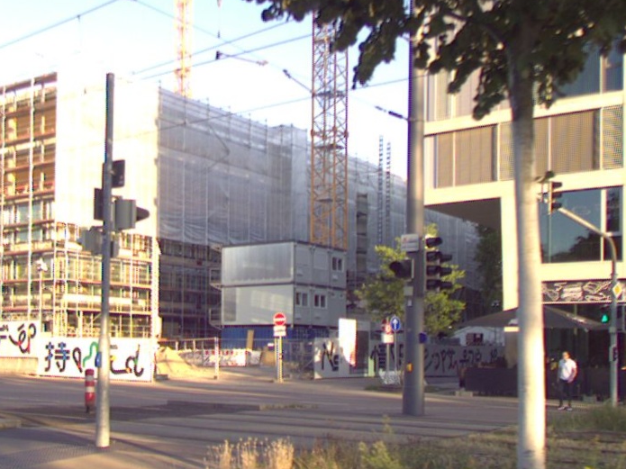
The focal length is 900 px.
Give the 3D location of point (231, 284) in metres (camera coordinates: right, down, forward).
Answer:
(-5.86, 3.48, 64.04)

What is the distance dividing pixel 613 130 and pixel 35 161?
142ft

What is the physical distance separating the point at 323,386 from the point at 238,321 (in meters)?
22.3

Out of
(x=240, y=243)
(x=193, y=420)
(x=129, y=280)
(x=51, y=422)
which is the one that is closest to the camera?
(x=51, y=422)

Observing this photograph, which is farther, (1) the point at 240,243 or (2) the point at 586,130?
(1) the point at 240,243

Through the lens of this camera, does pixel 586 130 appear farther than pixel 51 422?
Yes

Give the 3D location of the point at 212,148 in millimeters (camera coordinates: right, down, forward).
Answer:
(-8703, -6988, 76426)

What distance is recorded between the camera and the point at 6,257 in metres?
63.0

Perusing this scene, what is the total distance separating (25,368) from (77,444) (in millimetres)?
39454

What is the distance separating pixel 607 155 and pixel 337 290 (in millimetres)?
29830

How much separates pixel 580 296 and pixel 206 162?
138 feet

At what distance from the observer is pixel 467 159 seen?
42.6 m

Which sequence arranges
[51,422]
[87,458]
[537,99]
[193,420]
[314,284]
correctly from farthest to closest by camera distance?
1. [314,284]
2. [193,420]
3. [51,422]
4. [87,458]
5. [537,99]

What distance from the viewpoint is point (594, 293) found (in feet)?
129

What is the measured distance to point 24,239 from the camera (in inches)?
2568

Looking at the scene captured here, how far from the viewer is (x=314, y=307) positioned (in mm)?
63773

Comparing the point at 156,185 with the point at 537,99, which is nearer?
the point at 537,99

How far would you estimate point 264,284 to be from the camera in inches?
2464

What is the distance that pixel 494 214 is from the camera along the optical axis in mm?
46024

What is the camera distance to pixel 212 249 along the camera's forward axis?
75628mm

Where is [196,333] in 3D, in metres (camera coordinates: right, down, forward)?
(-9.96, 8.16, 76.01)

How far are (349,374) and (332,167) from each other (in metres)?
27.2

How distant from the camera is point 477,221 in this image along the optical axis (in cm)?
4817
